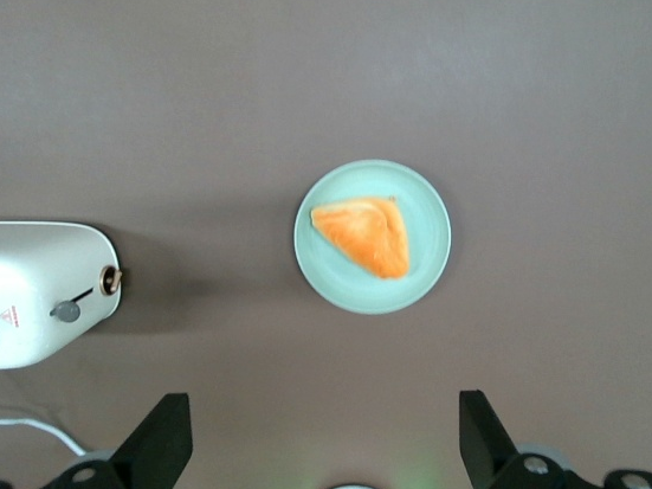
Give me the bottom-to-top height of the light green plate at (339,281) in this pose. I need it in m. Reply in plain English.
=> I'd say 0.018 m.
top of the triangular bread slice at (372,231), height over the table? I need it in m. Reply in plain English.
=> It reaches 0.047 m.
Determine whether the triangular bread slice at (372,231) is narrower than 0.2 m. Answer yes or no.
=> yes
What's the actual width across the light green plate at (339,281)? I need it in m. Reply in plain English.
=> My estimate is 0.199 m.
